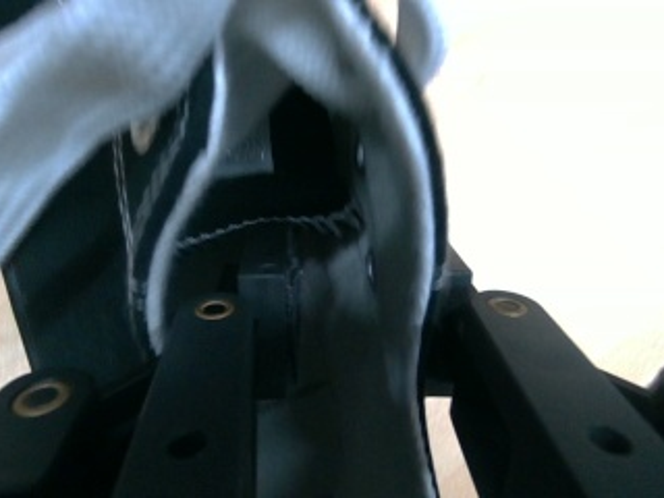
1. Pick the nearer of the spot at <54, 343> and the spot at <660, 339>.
spot at <54, 343>
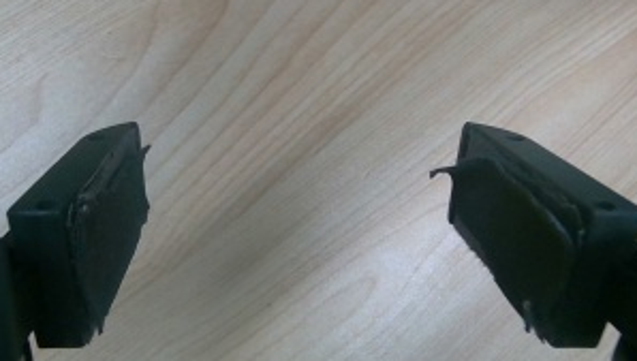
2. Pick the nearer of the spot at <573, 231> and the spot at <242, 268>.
spot at <573, 231>
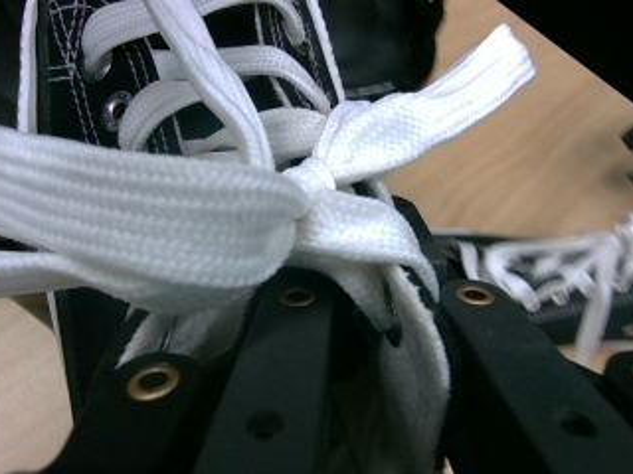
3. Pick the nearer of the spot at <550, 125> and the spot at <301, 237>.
spot at <301, 237>
